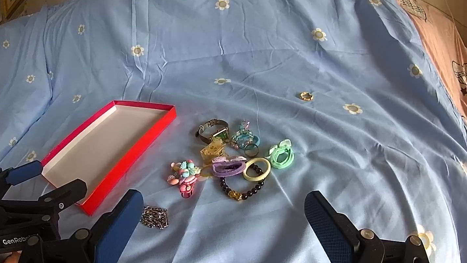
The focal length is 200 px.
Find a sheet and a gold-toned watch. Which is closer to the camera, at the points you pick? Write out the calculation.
Sheet: at (381, 139), depth ≈ 26.8 cm
Gold-toned watch: at (222, 133), depth ≈ 34.3 cm
Comparison: 26.8 < 34.3
Closer: sheet
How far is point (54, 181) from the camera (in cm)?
29.0
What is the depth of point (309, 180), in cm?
24.1
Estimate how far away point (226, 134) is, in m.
0.348
